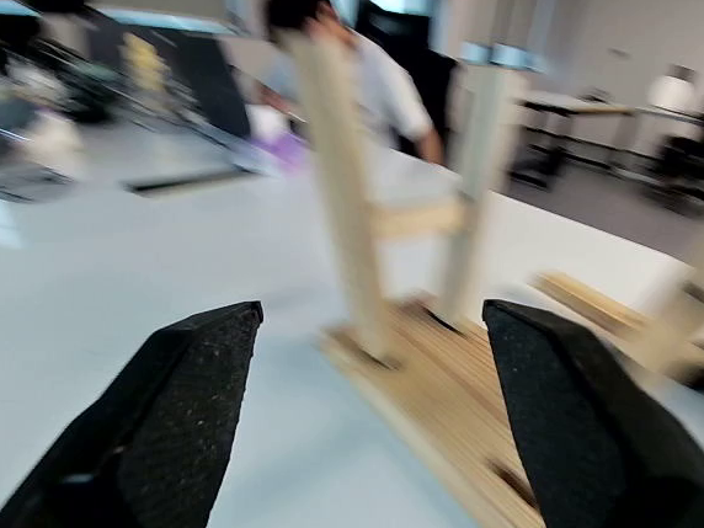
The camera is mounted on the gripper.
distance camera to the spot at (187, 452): 6.3 cm
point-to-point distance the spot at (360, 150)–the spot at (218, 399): 17.1 cm
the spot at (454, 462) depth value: 22.5 cm
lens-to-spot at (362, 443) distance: 25.9 cm
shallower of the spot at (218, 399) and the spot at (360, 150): the spot at (218, 399)
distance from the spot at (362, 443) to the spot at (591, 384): 23.3 cm
